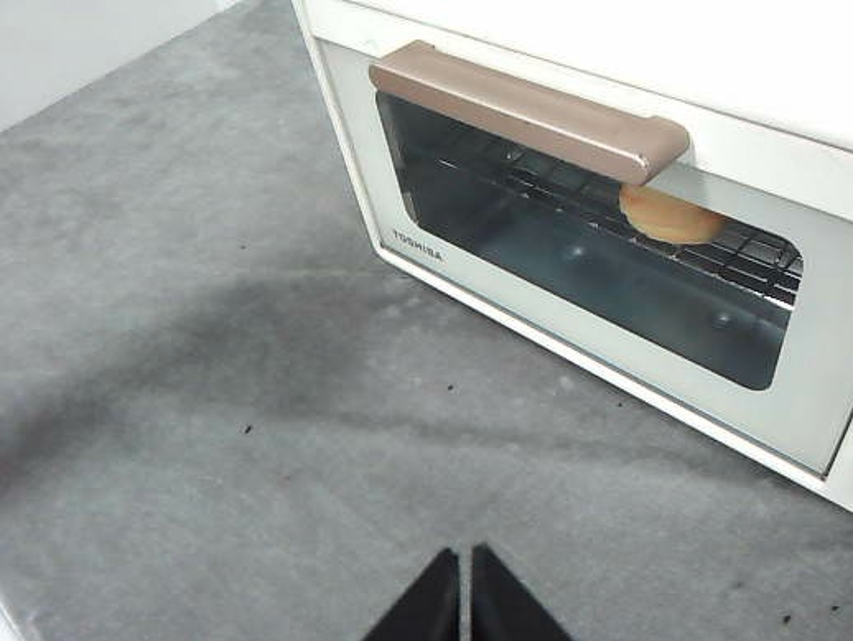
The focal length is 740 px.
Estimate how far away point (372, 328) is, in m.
0.485
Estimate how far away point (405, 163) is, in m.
0.429
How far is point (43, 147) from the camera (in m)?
0.690
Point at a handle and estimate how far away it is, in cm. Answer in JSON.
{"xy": [624, 147], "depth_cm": 25.1}
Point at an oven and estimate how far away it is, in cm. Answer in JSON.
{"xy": [486, 193], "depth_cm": 49.3}
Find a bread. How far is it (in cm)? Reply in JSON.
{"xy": [662, 215], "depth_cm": 33.4}
